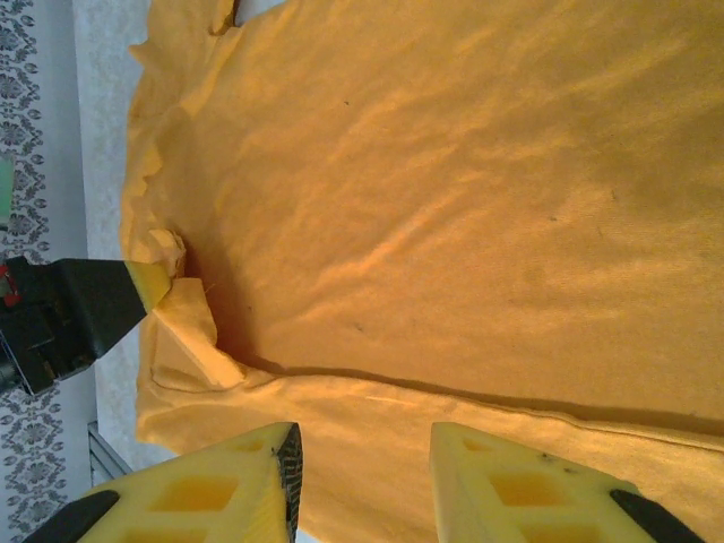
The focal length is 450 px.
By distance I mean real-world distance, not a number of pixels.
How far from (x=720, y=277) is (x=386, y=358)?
144mm

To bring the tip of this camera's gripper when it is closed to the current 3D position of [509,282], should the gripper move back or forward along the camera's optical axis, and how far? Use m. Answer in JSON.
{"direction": "forward", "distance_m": 0.089}

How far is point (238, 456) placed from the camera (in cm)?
7.5

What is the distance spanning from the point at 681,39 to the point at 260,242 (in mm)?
242

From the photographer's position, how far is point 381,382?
0.233 meters

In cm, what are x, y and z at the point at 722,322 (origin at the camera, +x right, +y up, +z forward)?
(11.0, -1.4, 13.5)

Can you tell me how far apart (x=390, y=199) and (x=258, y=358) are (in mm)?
161

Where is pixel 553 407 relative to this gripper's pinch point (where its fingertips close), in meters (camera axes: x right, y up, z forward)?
(0.074, -0.016, 0.079)

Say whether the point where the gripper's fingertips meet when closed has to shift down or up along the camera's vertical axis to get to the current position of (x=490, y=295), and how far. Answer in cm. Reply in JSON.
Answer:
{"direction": "up", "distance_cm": 2.7}

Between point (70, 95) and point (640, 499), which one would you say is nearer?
point (640, 499)

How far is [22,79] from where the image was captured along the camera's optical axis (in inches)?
22.86

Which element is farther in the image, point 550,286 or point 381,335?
point 381,335

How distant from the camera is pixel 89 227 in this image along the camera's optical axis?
1.945ft

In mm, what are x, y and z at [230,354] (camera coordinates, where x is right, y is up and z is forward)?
(-102, -61, 345)

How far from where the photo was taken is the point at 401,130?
21.5 cm

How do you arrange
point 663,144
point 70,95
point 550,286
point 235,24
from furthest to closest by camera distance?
point 70,95, point 235,24, point 550,286, point 663,144

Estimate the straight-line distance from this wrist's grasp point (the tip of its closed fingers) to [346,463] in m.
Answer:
0.178

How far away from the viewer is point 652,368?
0.148 m

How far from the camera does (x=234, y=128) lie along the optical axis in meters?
0.315

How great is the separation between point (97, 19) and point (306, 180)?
0.433m

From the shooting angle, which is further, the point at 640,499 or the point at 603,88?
the point at 603,88

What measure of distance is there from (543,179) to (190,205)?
0.970ft

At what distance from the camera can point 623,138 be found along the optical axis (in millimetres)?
149

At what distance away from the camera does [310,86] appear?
0.257 m

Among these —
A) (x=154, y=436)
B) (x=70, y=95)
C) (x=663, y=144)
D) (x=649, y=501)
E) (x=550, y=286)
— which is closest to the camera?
(x=649, y=501)

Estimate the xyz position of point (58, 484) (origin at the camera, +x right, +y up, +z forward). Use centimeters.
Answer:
(-45.1, -30.9, 65.3)

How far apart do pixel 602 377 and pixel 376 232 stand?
0.400 ft
